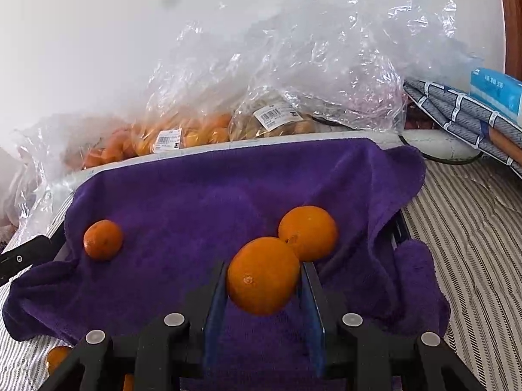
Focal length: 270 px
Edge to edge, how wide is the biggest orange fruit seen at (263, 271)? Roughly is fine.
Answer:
29 millimeters
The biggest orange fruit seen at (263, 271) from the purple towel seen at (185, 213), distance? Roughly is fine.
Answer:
165 millimeters
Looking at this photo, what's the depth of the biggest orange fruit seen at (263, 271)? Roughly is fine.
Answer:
103 millimeters
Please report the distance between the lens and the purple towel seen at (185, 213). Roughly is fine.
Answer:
249 millimeters
